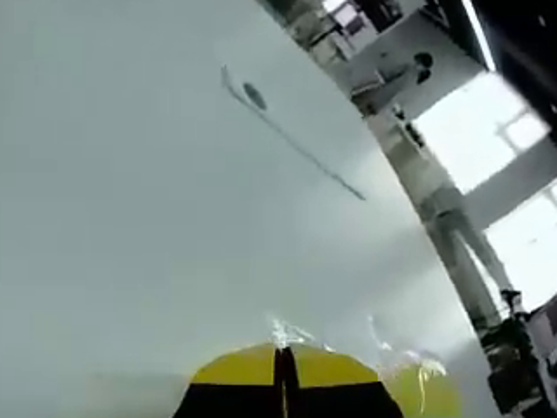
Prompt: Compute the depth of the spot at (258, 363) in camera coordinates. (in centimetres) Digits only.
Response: 10

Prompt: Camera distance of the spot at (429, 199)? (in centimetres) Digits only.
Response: 457

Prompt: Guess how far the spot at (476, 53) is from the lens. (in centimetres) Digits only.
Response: 511

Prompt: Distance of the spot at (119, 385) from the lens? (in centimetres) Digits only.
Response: 12

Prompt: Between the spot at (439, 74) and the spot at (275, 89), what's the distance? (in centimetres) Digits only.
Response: 599

